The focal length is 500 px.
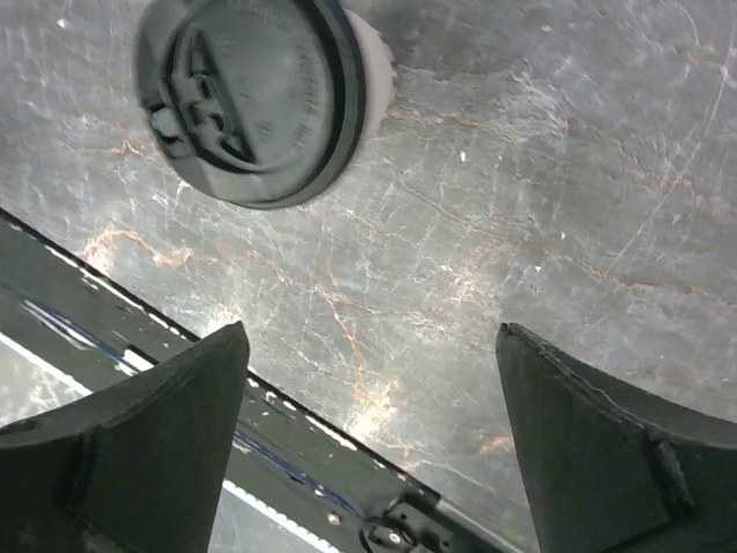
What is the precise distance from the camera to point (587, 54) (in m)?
0.245

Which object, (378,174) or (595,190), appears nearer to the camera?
(595,190)

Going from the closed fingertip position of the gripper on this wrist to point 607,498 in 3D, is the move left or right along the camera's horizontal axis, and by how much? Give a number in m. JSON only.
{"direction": "right", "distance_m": 0.037}

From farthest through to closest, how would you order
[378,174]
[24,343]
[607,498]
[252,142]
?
[24,343] → [378,174] → [252,142] → [607,498]

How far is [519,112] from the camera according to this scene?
0.264 m

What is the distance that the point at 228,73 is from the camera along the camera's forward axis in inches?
6.87

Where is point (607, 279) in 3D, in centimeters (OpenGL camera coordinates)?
(13.8, -0.2, -28.5)

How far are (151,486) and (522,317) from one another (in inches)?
10.27

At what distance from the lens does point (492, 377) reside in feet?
1.087

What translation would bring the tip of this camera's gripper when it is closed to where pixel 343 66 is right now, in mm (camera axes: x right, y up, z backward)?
(-9, 87, -15)

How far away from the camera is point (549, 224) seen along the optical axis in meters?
0.282

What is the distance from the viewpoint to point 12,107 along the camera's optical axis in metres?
0.355

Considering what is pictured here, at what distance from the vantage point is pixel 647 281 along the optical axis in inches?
10.99

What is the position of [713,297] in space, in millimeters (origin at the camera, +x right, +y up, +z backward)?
(193, -12, -273)

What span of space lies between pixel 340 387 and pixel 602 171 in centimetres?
22.8

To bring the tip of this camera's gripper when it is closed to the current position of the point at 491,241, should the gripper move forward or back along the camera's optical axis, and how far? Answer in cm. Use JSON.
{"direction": "forward", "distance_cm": 14.6}

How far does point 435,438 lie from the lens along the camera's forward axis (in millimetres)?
364

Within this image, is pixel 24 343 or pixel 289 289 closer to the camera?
pixel 289 289

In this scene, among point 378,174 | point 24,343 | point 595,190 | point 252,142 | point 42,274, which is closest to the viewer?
point 252,142

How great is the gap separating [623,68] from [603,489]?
232 millimetres

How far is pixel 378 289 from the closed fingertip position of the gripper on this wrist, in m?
0.180

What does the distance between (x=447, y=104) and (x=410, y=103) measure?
21 millimetres

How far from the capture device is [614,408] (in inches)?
3.23

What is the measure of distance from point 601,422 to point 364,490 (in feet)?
1.177

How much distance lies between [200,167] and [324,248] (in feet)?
0.483

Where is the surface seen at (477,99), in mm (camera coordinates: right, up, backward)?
(59, 96, -268)
